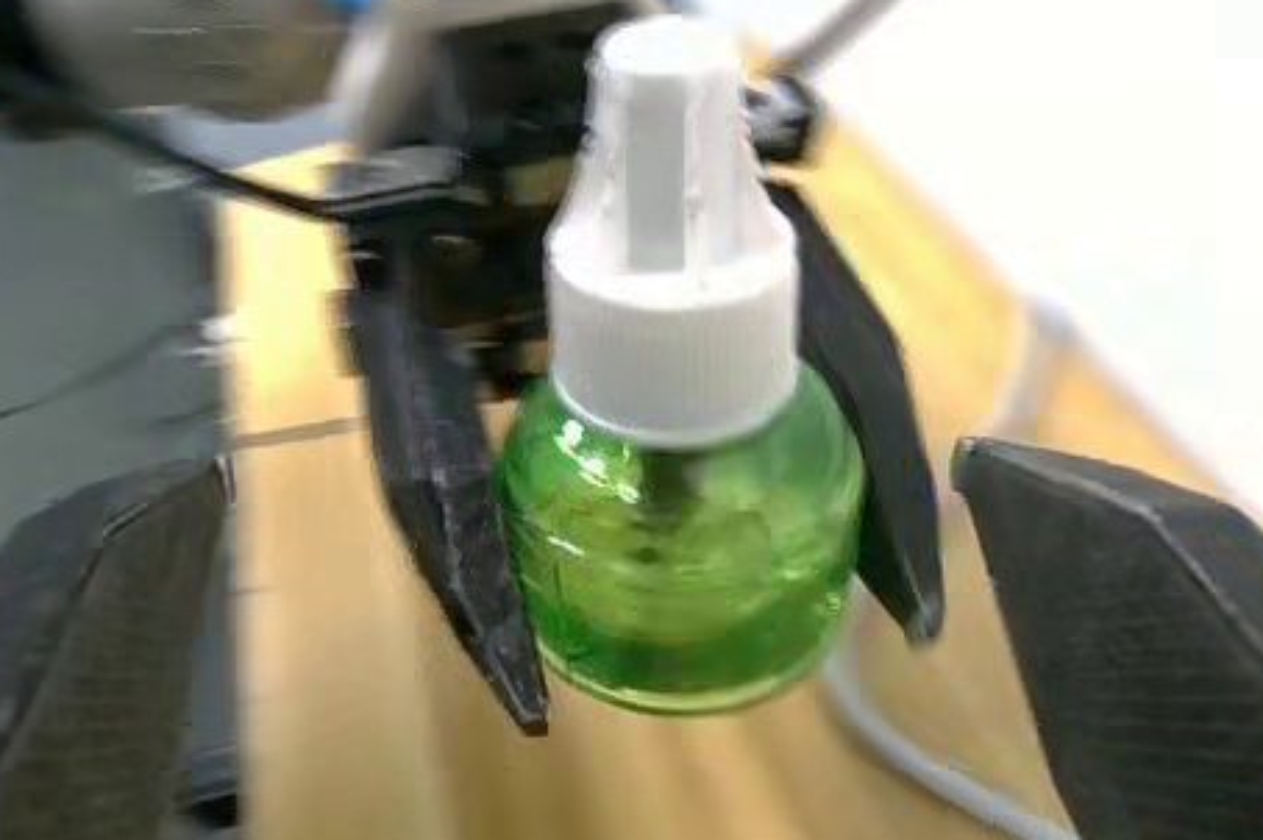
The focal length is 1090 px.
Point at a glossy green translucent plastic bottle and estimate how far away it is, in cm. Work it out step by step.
Location: (685, 577)
Endpoints: (516, 552), (855, 537)
Size in the image = √((855 − 516)² + (552 − 537)²) = 339 px
Physical size ≈ 3.7 cm
Depth = focal length × physical size / size in the image = 1090 × 3.7 / 339 = 11.9 cm
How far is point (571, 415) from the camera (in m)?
0.112
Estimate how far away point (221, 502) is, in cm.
10.1
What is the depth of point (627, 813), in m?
0.278
